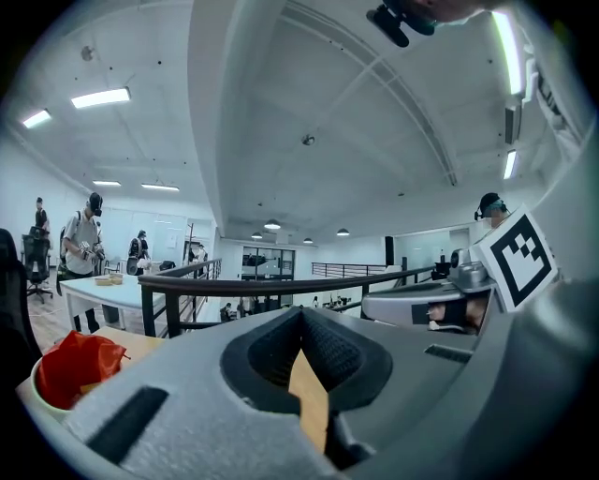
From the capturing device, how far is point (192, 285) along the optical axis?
57.5cm

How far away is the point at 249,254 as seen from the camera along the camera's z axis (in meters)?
6.952

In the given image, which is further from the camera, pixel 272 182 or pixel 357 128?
pixel 272 182

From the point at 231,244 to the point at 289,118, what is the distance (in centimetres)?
610.2

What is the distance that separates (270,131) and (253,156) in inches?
31.64

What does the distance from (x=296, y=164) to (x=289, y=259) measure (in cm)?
536.0

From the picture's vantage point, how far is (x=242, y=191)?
4.327 metres

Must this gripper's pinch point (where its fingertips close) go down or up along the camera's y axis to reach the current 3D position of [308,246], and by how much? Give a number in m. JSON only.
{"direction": "down", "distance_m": 0.420}

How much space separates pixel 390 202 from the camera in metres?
4.622

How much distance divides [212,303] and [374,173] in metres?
5.142

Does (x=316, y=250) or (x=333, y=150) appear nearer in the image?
(x=333, y=150)

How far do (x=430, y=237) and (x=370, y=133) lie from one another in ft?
15.772

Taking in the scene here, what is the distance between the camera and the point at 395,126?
1.982 metres

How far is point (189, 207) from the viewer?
4.087 m

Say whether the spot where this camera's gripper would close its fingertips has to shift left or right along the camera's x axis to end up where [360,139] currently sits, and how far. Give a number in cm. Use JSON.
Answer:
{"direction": "right", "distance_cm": 126.7}

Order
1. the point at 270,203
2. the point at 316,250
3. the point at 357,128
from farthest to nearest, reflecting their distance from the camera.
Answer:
the point at 316,250
the point at 270,203
the point at 357,128

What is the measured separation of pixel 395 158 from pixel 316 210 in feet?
10.857

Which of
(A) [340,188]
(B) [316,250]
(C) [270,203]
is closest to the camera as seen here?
(A) [340,188]

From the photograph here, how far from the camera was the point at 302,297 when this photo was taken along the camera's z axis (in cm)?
715.6

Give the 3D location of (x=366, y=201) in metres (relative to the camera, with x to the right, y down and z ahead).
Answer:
(2.455, -1.340, 4.804)

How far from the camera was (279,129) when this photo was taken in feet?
7.543

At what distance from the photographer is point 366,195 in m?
4.439

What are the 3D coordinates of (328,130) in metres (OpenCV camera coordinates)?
(0.557, -2.072, 2.330)

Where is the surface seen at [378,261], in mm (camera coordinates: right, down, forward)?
(3420, 1011, 5593)

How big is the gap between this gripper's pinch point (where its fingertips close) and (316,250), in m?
7.908

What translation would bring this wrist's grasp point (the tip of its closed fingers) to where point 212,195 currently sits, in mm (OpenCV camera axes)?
(-1504, -786, 2068)
